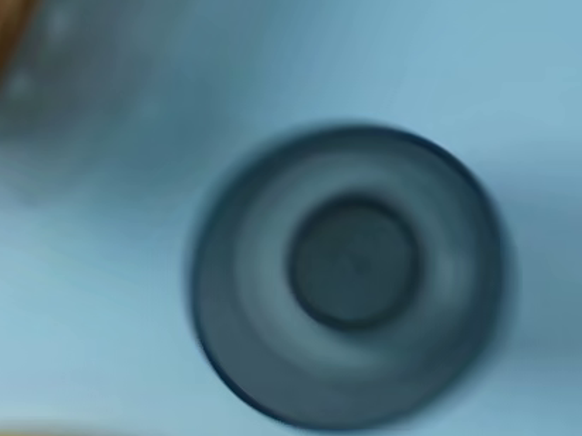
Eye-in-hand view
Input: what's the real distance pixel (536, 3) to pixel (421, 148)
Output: Around 116 mm
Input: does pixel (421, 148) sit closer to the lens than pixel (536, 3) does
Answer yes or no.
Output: Yes
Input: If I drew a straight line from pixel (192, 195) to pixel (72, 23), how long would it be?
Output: Around 74 mm
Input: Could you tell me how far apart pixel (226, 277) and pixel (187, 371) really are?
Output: Around 100 mm
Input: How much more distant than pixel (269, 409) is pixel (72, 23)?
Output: Around 100 mm
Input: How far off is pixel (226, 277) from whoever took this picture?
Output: Around 206 mm
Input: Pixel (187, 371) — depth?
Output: Around 295 mm
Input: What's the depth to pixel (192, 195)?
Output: Around 296 mm
